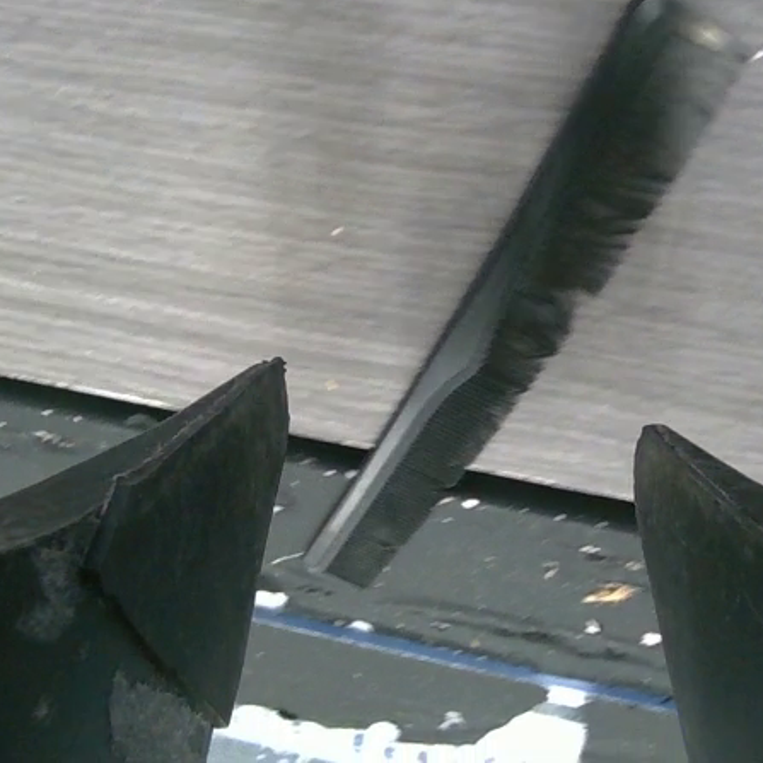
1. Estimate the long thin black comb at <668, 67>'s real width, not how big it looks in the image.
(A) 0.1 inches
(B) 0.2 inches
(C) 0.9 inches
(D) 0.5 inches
(C) 0.9 inches
